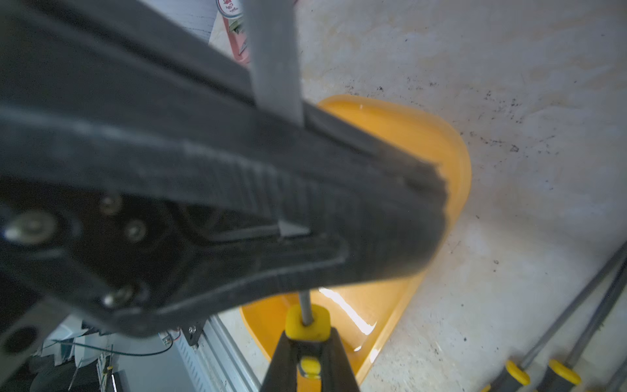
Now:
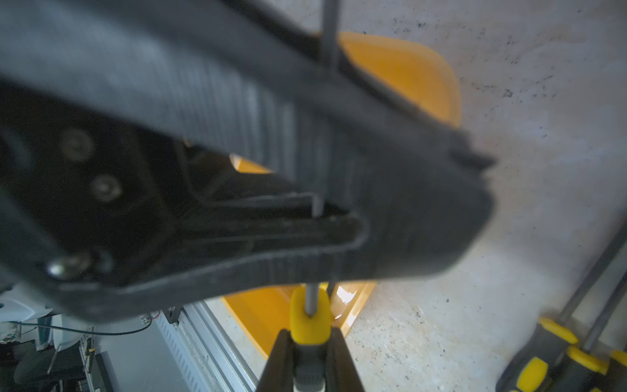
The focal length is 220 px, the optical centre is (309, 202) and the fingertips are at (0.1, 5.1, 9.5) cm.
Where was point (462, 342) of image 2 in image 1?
[481, 382]
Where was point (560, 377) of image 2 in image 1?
out of view
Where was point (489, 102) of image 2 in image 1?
[497, 155]
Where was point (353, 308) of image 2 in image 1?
[376, 343]
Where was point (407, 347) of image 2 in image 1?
[426, 383]
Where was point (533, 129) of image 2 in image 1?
[539, 182]
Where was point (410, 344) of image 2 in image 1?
[429, 381]
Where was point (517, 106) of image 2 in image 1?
[523, 160]
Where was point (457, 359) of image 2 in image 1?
out of view
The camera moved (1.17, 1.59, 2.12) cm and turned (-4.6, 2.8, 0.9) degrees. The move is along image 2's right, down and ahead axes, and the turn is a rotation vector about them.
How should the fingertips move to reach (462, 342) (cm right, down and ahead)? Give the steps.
Match in image 1: (481, 382)
Lens distortion: small
Corrected for the turn = (481, 382) rotated by (4.6, -2.8, -0.9) degrees = (458, 346)
Parallax in x = 458 - 462 = -4 px, too small to triangulate
Estimated depth: about 16.3 cm
Right of the camera: about 11.4 cm
Down from the camera: about 9.7 cm
Offset = (right, down, depth) - fingertips = (11.4, 9.7, 16.3) - (0.1, 5.1, 9.5) = (11.3, 4.6, 6.8) cm
Would closing now pinch that exact spot? no
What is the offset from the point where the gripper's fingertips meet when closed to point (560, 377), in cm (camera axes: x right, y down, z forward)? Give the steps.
Match in image 1: out of view, so can't triangulate
Estimated depth: about 13.0 cm
Right of the camera: about 15.0 cm
Down from the camera: about 9.7 cm
Offset = (right, down, depth) - fingertips = (15.0, 9.7, 13.0) - (0.1, 5.1, 9.5) = (14.9, 4.6, 3.5) cm
Would closing now pinch that exact spot? no
